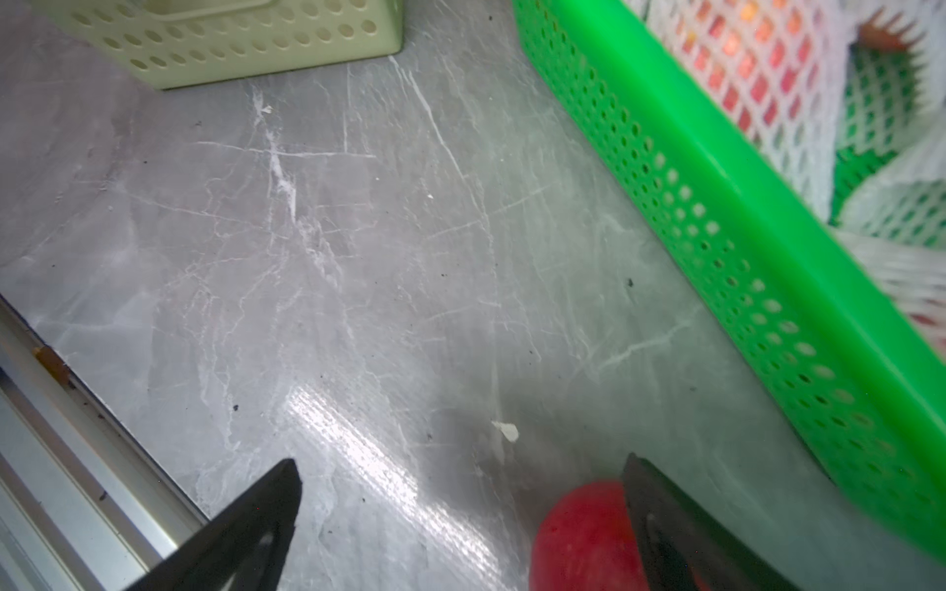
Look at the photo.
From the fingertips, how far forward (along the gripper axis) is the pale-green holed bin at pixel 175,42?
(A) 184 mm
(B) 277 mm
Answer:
(A) 184 mm
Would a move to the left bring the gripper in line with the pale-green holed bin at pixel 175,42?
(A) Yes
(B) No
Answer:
(A) Yes
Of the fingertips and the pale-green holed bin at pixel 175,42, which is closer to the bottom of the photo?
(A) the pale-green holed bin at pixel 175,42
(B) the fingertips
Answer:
(B) the fingertips
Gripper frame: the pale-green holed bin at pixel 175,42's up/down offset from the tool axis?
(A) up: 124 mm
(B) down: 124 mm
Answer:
(A) up: 124 mm
